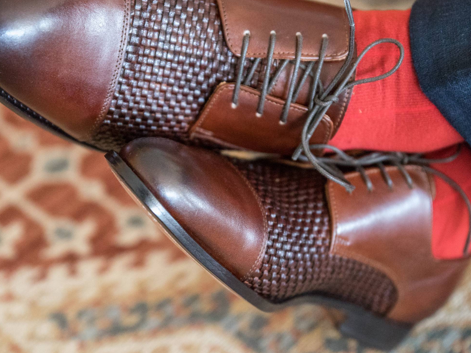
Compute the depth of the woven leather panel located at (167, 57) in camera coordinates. It's 44.4 cm away.
